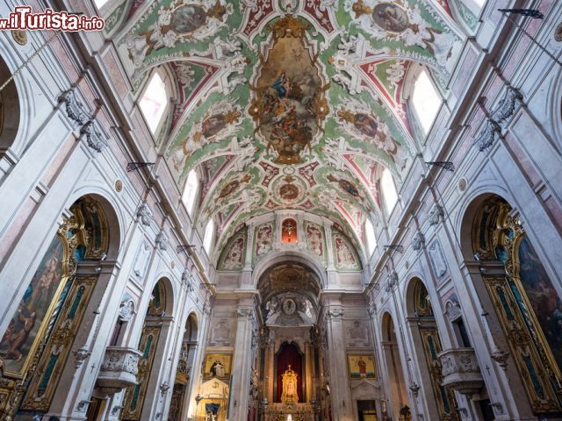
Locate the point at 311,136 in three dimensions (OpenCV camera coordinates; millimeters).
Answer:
(1456, -3529, 15813)

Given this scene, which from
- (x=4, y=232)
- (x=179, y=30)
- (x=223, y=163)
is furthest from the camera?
(x=223, y=163)

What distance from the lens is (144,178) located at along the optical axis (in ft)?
35.4

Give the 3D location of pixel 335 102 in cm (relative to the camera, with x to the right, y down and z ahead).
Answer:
(228, -447, 1369)

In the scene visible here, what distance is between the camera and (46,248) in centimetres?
665

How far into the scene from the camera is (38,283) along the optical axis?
25.3ft

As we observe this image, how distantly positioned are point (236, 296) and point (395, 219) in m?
10.5

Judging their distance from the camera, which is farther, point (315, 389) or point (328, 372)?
point (315, 389)

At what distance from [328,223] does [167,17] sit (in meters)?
15.5

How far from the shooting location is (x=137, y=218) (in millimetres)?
10315

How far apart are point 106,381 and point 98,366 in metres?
0.51

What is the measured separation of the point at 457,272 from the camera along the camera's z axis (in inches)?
351

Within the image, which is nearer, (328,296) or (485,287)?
(485,287)

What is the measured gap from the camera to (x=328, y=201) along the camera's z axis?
20122mm

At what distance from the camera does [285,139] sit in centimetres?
1619

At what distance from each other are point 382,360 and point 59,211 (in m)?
15.0

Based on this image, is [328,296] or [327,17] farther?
[328,296]

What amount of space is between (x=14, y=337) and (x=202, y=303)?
11.1 meters

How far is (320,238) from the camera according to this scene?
72.6 ft

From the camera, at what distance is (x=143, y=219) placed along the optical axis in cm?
1065

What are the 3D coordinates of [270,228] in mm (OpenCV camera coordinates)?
(-660, 1217, 22507)

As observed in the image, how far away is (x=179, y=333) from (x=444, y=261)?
10.6 meters

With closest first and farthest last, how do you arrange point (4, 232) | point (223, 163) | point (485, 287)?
point (4, 232), point (485, 287), point (223, 163)
